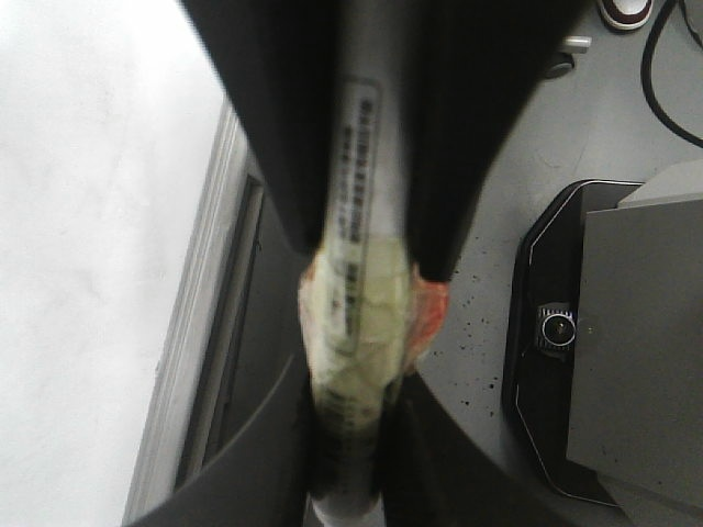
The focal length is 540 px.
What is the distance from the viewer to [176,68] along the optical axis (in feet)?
0.840

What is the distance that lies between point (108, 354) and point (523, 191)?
37.11 inches

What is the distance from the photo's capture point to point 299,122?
69 mm

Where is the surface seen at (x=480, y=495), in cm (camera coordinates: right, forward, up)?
(1.6, 6.7, -3.1)

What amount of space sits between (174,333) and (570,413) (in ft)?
2.340

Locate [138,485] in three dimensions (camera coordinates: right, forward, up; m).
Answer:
(-0.099, 0.253, -0.113)

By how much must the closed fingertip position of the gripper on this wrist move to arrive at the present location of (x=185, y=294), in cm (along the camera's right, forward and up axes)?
(-8.1, 14.7, 0.7)

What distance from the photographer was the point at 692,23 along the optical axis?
104.0 centimetres

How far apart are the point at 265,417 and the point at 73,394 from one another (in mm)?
187

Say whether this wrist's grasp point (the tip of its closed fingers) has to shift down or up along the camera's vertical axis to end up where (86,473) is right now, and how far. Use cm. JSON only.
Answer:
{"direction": "down", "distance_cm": 6.9}

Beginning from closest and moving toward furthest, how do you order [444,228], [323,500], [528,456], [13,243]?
[444,228] < [323,500] < [13,243] < [528,456]

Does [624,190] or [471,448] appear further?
[624,190]

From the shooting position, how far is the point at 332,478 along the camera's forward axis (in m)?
0.097

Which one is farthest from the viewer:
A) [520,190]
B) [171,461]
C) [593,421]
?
[520,190]

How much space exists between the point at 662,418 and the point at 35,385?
0.591 m

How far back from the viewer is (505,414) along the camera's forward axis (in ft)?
3.231

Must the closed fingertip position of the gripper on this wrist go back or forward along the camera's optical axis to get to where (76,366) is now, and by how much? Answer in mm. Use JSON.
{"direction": "forward", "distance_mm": 118}

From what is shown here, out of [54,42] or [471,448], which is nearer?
[471,448]

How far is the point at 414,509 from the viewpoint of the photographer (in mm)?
72

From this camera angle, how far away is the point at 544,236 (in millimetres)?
917

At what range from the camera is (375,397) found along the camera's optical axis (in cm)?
8.9

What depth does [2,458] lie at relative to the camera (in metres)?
0.218

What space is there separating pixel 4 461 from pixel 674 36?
4.035 feet

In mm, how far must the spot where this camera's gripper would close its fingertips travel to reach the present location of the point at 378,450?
22

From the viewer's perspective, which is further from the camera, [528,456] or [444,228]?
[528,456]

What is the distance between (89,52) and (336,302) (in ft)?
0.673

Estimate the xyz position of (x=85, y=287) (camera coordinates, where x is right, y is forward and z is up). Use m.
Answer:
(-0.115, 0.235, -0.020)
